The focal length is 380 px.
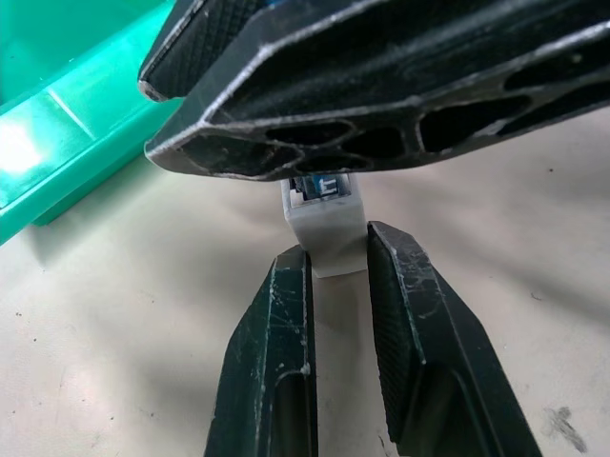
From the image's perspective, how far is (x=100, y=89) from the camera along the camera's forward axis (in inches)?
4.02

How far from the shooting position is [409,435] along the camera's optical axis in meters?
0.065

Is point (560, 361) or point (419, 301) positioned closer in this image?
point (419, 301)

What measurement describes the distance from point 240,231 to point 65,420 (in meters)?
0.069

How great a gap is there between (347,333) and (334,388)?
0.044 ft

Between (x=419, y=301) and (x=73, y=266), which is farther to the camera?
(x=73, y=266)

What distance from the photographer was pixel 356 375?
0.088 meters

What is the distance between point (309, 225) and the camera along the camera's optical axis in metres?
0.086

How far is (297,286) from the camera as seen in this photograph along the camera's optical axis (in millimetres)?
72

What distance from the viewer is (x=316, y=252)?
0.311 ft

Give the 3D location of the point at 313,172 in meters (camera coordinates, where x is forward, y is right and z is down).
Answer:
(0.064, 0.001, -0.010)

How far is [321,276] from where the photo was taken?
0.104 metres

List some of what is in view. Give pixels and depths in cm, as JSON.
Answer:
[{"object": "blue plug", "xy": [320, 186], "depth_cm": 8.5}, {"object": "small white coupler", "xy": [324, 226], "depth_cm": 8.7}]

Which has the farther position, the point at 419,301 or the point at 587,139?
the point at 587,139

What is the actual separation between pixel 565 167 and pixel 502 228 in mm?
30

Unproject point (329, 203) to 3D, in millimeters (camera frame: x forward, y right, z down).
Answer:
(83, 5, -6)

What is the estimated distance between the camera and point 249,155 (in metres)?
0.062

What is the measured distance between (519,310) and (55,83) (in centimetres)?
13.3
